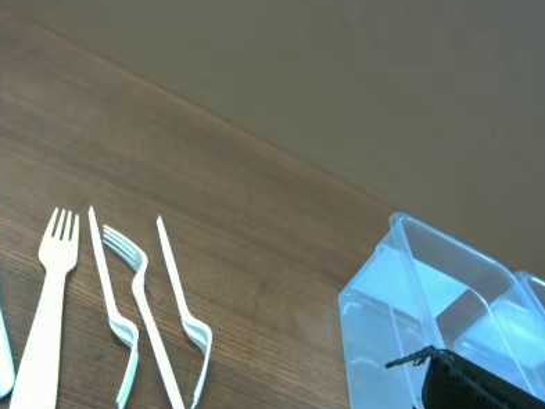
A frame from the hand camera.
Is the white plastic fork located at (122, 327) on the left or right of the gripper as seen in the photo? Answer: left
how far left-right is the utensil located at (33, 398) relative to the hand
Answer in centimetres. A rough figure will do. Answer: left 9
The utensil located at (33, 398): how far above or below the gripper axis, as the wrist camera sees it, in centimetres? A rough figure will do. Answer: down 12
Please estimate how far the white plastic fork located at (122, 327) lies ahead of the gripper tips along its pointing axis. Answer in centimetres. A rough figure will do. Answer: 16
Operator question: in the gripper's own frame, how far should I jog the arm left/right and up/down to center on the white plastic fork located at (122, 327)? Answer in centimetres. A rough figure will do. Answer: left 6, then down 12
